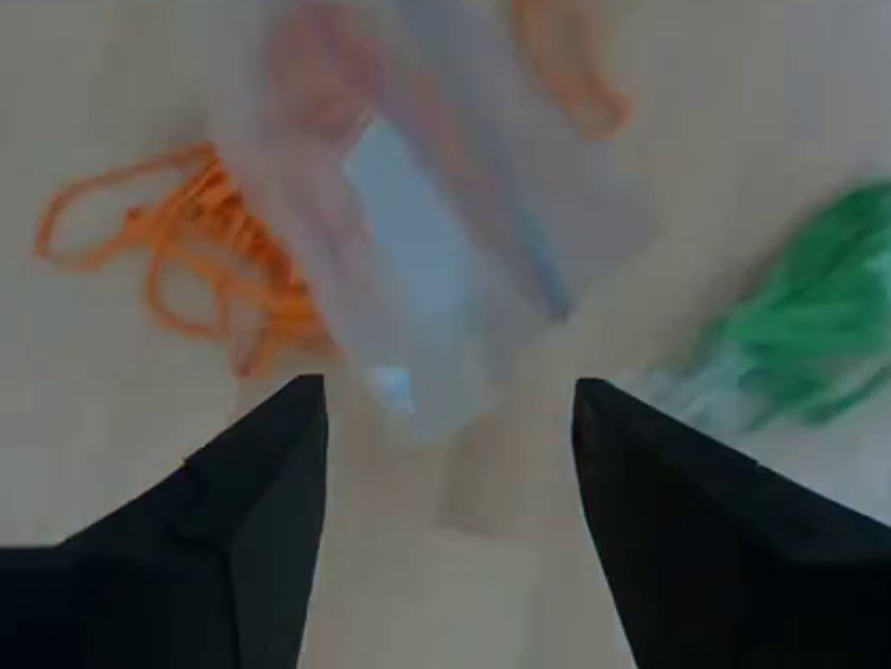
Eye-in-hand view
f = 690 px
What's the z-distance of the bag located at (x=397, y=182) from the camera?
273 mm.
side-to-side offset of the bag located at (x=397, y=182) from fingertips
I'd say 5 mm left.
